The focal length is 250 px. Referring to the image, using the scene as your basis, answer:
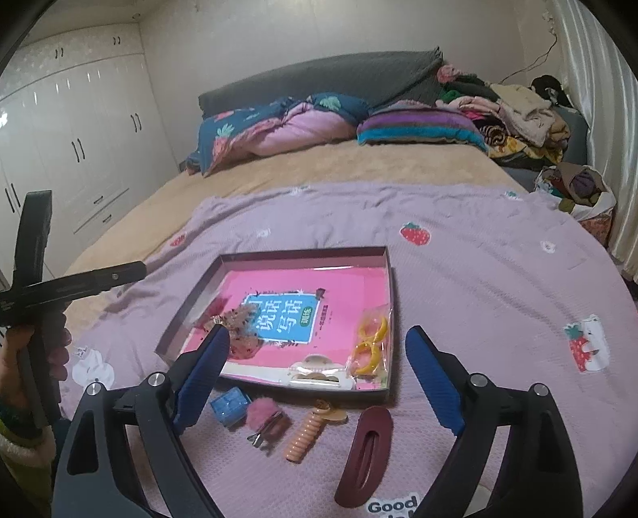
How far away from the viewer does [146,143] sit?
2.025m

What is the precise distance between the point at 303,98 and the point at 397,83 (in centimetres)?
82.4

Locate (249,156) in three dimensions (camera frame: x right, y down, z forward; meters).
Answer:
(-0.397, -0.590, 1.298)

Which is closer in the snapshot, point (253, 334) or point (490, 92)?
point (253, 334)

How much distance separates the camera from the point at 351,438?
0.636 feet

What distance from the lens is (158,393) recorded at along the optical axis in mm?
62

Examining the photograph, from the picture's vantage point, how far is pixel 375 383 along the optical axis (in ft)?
0.781

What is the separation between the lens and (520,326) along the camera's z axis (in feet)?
0.758

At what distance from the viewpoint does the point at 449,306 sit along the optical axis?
290mm

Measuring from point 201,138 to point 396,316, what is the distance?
1470 mm

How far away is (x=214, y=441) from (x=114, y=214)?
8.195 ft

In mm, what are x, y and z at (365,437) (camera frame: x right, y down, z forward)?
(43, 162, 180)

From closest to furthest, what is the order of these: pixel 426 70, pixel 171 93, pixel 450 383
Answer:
1. pixel 450 383
2. pixel 426 70
3. pixel 171 93

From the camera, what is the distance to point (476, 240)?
382 millimetres

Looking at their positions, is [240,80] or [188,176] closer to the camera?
[188,176]

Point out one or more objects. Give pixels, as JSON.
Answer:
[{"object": "box", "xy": [387, 280]}, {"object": "coil tie", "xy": [304, 436]}]

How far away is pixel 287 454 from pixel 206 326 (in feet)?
0.706

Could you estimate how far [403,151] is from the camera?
3.001 feet
